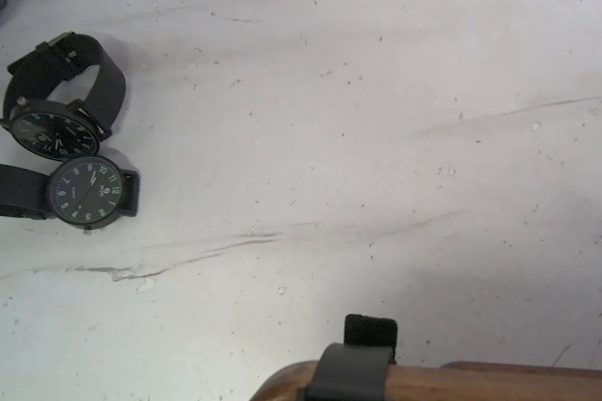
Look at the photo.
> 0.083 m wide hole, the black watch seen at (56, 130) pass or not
Yes.
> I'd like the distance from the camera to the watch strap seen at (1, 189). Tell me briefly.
The depth is 0.194 m.
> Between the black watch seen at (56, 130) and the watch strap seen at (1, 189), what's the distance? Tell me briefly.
Estimated: 0.040 m.
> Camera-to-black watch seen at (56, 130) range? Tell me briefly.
Looks like 0.204 m.
